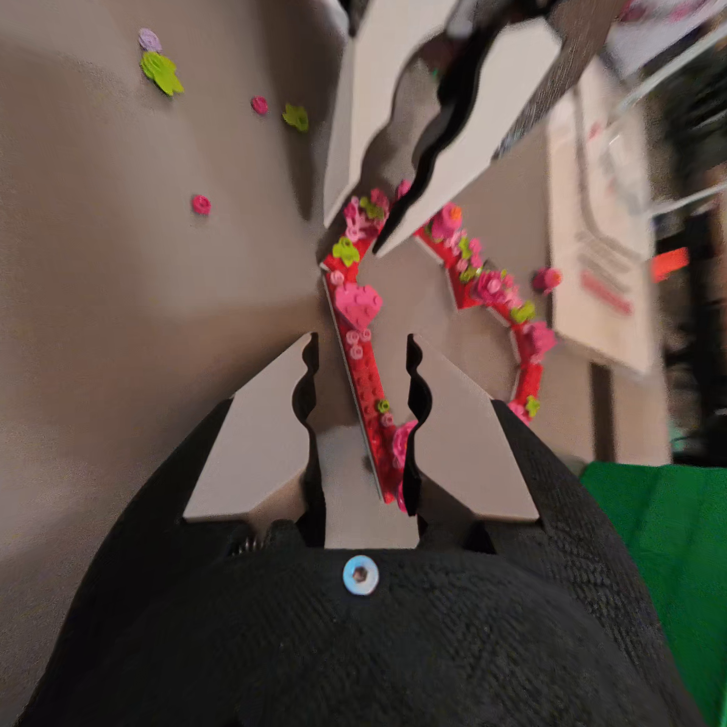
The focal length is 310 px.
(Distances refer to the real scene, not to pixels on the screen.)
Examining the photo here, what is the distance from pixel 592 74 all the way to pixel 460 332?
0.409 m

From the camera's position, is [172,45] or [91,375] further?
[172,45]

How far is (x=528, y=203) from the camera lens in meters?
0.276

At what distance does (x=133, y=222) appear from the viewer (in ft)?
0.410

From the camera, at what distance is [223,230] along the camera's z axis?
142mm

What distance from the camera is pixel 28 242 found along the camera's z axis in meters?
0.109

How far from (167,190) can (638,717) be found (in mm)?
193

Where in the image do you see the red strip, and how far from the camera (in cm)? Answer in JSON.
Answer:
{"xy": [365, 377], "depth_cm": 16.6}

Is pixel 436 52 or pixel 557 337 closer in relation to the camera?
pixel 436 52

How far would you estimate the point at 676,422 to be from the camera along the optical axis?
7.898 ft

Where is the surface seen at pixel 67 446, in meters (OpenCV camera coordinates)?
(-0.107, 0.030, 0.110)

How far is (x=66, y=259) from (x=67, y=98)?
64 millimetres

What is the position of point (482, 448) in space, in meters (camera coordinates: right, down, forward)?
(0.030, 0.021, 0.077)

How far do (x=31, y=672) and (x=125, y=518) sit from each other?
101 mm

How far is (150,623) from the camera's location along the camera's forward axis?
0.045 metres

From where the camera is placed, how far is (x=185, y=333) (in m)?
0.132

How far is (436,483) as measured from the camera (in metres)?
0.069

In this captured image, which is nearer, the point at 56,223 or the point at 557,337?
the point at 56,223
